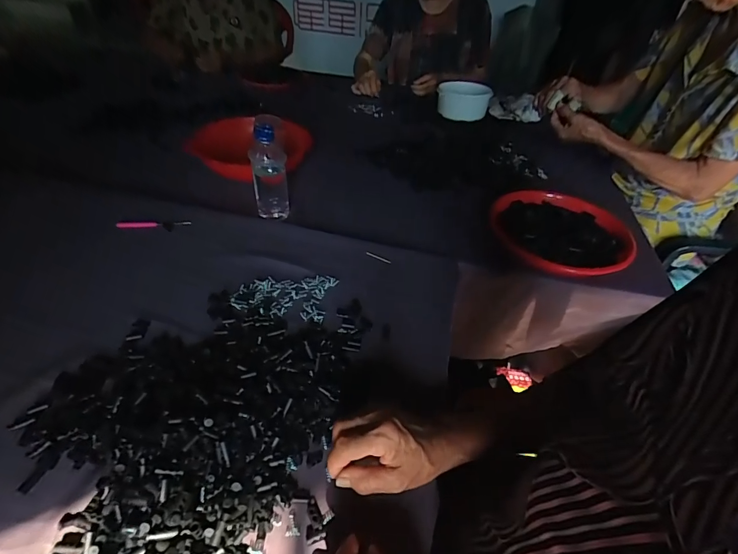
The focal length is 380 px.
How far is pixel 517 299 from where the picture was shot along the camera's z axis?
697 millimetres

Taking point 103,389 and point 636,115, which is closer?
point 103,389

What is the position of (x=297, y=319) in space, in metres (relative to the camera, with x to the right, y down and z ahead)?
(-0.099, 0.059, 0.534)

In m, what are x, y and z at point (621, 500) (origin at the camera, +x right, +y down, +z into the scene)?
(0.132, 0.117, 0.201)

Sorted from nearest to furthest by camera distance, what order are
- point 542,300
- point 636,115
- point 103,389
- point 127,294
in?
1. point 103,389
2. point 127,294
3. point 542,300
4. point 636,115

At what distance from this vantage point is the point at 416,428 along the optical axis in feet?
1.195

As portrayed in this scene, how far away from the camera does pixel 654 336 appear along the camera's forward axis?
0.269 m

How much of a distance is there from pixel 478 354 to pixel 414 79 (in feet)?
3.249

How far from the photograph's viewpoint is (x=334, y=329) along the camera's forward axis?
1.736 ft

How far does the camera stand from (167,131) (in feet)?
3.327

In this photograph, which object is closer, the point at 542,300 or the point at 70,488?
the point at 70,488

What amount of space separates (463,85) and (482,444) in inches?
42.86

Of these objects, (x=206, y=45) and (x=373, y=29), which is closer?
(x=373, y=29)

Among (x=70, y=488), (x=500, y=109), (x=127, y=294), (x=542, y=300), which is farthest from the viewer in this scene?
(x=500, y=109)

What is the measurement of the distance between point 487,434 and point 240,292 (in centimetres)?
37.7

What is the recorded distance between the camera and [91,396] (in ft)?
1.398

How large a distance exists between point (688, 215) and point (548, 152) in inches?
13.35

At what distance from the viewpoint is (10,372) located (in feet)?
1.445

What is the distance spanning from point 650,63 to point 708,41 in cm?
15.4

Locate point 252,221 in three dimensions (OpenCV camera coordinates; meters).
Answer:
(-0.205, -0.098, 0.679)

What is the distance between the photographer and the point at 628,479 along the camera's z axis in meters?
0.209

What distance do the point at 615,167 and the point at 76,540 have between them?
1.243 meters

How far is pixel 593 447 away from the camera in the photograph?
0.245 m
